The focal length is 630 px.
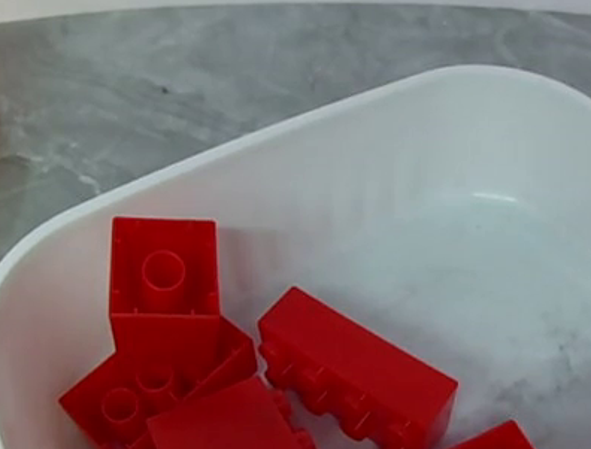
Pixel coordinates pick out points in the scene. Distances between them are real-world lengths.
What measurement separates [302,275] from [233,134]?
4.21 inches

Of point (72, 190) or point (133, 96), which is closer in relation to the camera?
point (72, 190)

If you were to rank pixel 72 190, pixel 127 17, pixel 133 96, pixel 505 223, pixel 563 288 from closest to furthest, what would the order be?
1. pixel 563 288
2. pixel 505 223
3. pixel 72 190
4. pixel 133 96
5. pixel 127 17

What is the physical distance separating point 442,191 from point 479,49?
0.161m

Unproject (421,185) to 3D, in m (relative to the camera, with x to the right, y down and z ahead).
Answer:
(0.054, -0.017, 0.267)

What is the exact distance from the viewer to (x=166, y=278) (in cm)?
18.1

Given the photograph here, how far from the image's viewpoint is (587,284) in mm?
242

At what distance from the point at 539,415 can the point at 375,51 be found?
25.8 centimetres

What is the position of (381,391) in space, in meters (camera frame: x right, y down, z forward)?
(0.024, 0.049, 0.179)

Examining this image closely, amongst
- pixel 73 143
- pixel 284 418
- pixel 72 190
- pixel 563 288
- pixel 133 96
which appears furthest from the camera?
pixel 133 96

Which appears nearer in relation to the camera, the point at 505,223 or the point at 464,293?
the point at 464,293

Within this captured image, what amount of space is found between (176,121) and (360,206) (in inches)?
5.21

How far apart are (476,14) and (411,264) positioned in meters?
0.254

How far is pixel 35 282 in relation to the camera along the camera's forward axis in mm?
185

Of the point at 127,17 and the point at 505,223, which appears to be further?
the point at 127,17

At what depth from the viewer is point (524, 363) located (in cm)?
21.9

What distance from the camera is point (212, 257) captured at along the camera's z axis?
18.2 centimetres

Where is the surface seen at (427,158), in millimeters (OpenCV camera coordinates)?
(55, -28, 261)

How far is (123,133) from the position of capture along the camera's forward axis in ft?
1.091

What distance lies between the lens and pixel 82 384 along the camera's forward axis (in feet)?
0.633

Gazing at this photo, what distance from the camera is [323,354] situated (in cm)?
18.9

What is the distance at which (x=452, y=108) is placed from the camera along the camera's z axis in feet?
0.818

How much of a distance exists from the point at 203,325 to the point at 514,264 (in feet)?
0.461
